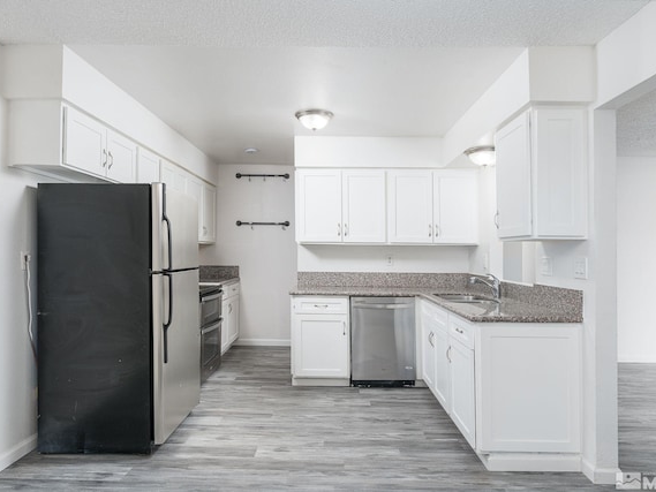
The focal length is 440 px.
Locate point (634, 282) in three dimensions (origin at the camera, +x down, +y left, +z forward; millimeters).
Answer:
(406, -3376, 4931)

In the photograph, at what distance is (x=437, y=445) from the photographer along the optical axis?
9.40 ft

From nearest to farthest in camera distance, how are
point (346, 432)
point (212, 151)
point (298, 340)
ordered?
1. point (346, 432)
2. point (298, 340)
3. point (212, 151)

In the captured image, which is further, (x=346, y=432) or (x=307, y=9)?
(x=346, y=432)

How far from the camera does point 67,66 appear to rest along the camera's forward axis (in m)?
2.54

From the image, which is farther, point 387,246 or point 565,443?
point 387,246

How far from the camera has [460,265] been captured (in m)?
4.77

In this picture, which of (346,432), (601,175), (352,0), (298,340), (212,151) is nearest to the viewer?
(352,0)

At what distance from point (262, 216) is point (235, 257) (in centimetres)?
66

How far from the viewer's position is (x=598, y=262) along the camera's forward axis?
2464 mm

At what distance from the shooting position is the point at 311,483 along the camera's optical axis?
2385 millimetres

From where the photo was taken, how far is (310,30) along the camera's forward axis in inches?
88.8

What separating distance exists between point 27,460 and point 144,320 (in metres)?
1.06

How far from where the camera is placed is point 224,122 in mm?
3948

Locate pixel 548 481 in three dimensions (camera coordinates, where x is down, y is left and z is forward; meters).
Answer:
(1.29, -1.20, 2.44)

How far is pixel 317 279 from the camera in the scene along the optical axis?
4.77 m

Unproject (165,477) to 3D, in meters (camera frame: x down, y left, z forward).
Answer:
(1.29, 0.90, 2.42)

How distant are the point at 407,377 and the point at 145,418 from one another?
7.68ft

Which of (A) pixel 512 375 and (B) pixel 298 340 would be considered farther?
(B) pixel 298 340

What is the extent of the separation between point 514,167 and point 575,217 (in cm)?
47

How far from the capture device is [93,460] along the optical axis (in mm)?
2604

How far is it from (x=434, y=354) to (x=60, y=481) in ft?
8.70

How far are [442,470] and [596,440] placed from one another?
852 mm
